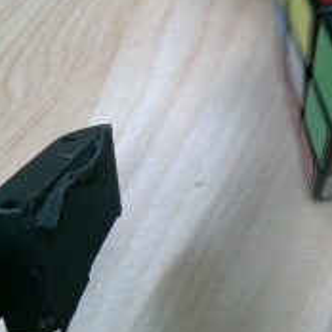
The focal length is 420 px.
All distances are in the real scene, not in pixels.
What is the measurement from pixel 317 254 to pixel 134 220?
55mm

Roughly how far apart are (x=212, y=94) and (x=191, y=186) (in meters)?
0.035

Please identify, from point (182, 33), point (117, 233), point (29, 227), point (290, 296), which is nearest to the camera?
point (29, 227)

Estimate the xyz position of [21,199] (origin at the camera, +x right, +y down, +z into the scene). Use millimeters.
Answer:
(-22, 5, 70)

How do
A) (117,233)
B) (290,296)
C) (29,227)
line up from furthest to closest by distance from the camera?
(117,233), (290,296), (29,227)

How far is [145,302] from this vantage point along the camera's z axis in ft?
0.382

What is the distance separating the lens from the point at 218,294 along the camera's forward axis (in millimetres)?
112

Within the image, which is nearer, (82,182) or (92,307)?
(82,182)

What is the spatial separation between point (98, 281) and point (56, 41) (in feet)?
0.326

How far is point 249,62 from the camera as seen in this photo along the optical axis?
0.484 feet

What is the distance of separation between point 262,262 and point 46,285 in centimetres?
6.2

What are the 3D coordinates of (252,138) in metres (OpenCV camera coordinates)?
(0.028, -0.009, 0.132)

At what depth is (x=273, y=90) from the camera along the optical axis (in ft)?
0.456

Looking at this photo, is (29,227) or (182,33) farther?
(182,33)

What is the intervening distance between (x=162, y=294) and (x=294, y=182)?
0.050 metres

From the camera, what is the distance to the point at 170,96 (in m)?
0.148

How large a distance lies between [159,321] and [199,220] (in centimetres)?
3.0

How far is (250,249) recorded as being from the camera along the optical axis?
116 millimetres

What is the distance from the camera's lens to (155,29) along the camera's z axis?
0.543 ft

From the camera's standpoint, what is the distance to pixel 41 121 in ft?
0.510

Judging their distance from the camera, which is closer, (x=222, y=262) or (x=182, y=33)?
(x=222, y=262)

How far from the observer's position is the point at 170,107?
14.6 cm

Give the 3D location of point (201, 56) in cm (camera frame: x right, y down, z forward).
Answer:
(1.3, -4.1, 15.4)
